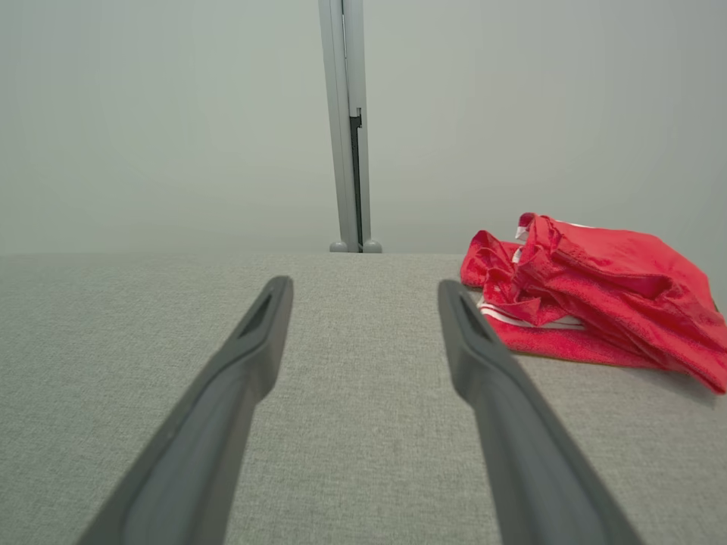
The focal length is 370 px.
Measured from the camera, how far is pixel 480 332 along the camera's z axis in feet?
0.29

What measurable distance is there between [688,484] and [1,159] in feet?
4.00

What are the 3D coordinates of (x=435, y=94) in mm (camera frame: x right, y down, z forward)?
(121, -302, 620)

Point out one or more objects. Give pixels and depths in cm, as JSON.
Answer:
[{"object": "red garment", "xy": [600, 295], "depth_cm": 27.0}]

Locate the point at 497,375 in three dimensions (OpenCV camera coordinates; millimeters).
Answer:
(27, 21, 76)

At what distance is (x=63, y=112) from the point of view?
0.73 m

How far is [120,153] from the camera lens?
2.482 feet

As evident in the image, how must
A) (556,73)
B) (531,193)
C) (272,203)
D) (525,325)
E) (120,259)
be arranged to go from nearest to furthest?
(525,325), (120,259), (556,73), (531,193), (272,203)

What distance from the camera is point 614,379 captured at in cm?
26.6

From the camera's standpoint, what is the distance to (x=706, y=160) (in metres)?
0.60

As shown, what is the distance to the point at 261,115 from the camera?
67.7 cm

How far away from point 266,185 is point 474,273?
509 mm

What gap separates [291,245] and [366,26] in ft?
1.41

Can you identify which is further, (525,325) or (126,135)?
(126,135)

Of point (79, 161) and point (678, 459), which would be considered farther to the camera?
point (79, 161)

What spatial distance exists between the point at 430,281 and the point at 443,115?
37.4 cm

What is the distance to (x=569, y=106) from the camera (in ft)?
1.96

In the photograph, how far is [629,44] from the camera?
1.774ft
